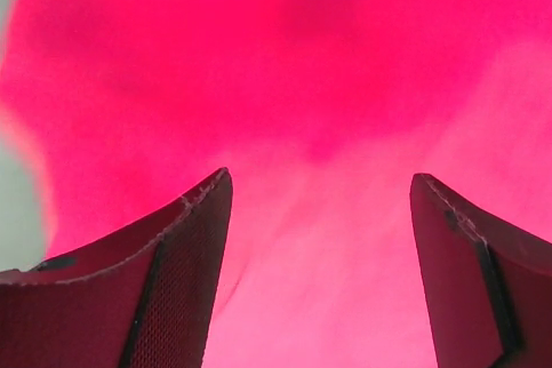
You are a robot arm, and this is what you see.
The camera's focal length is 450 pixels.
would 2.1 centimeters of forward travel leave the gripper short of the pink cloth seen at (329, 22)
Yes.
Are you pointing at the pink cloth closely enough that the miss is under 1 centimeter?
No.
